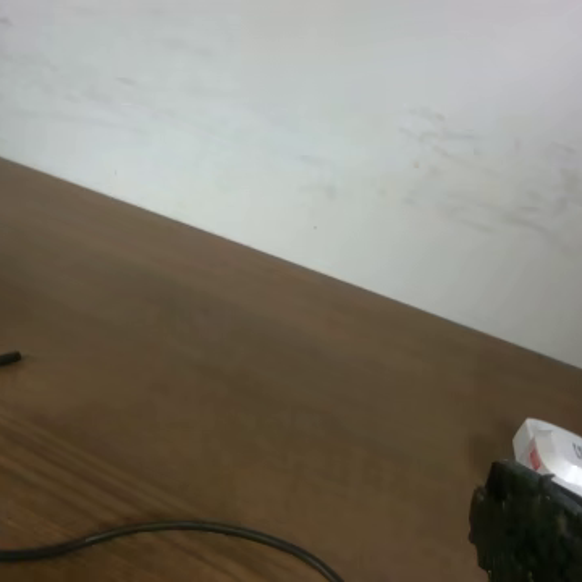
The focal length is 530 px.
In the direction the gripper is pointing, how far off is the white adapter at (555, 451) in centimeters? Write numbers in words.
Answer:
Nineteen centimetres.
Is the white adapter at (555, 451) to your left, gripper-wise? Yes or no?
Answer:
No.
